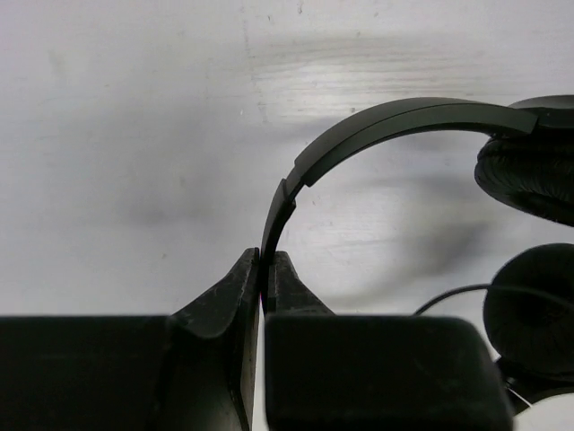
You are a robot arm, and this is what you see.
the depth at the spot at pixel (383, 95) (cm)? Roughly is fine.
=> ~20 cm
Does the gap between the lens and the spot at pixel (73, 170) exceed 30 cm?
=> no
Checking: how far is the spot at pixel (58, 59) from my camera right now (cm)? Roughly is fine.
=> ~19 cm
am i right that the spot at pixel (116, 259) is further from camera than the spot at pixel (457, 25)
=> yes
Does the spot at pixel (174, 138) fall at a range of less than 40 cm from the camera?
=> yes
The spot at pixel (241, 224) closer than 10 cm to the lens?
=> no
